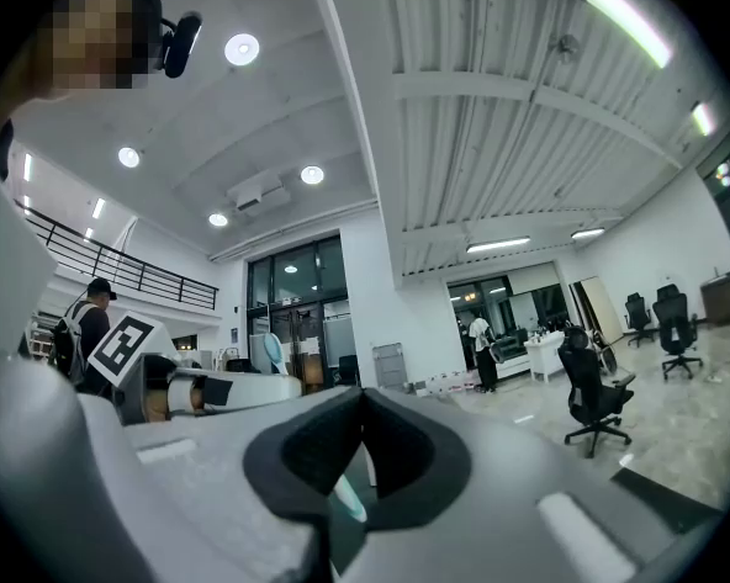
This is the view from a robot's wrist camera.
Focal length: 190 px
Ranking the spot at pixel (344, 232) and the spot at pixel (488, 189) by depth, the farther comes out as the spot at pixel (344, 232).
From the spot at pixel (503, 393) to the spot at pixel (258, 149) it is 768 cm.
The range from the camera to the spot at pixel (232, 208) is 503 cm.
